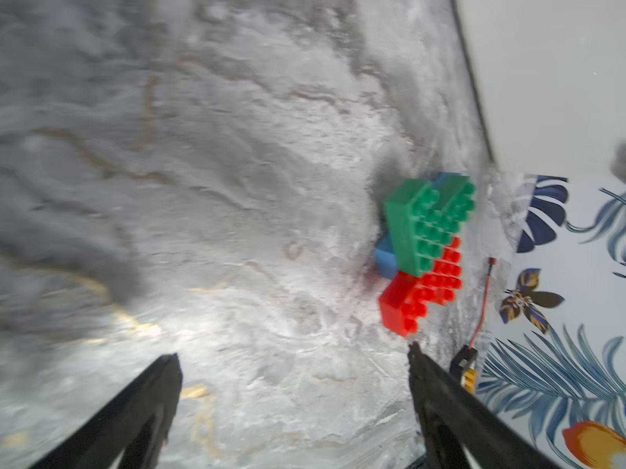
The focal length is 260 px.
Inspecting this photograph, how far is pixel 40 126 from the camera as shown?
0.263 feet

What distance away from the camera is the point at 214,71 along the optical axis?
112mm

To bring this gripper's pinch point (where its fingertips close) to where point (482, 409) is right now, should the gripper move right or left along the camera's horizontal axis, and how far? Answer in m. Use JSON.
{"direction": "right", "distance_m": 0.049}

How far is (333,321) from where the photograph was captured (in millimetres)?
211

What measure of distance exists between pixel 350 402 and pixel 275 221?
193 mm

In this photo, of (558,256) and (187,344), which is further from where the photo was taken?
(558,256)

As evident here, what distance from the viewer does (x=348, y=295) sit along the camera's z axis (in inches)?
8.53

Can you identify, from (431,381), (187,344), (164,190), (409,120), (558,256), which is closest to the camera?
(431,381)

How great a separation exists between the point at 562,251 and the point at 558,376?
245 mm

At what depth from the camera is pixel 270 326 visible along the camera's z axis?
0.168 m

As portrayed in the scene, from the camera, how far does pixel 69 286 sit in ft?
0.312

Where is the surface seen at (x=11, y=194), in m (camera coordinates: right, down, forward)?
(-0.100, -0.012, 0.079)

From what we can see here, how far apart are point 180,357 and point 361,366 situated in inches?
6.99

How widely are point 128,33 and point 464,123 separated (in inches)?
12.67

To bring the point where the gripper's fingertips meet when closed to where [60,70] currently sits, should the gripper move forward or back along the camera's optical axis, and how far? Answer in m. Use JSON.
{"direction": "back", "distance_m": 0.017}

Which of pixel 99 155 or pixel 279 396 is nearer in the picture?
pixel 99 155

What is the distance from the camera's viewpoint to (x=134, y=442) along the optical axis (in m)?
0.070

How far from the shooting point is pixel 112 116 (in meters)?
0.092

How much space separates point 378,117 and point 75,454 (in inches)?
8.40

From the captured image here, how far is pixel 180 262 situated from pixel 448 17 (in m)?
0.289

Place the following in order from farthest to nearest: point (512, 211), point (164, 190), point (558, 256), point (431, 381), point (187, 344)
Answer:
point (558, 256), point (512, 211), point (187, 344), point (164, 190), point (431, 381)

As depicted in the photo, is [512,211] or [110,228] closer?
[110,228]

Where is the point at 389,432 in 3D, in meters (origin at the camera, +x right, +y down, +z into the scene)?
(0.091, 0.222, 0.334)

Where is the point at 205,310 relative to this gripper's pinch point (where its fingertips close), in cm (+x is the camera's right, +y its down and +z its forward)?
(-4.9, -0.9, 3.8)

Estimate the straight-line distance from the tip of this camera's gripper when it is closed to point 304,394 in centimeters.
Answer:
12.9

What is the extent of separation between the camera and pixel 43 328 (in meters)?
0.093

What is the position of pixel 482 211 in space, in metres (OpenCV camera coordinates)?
(0.248, -0.033, 0.405)
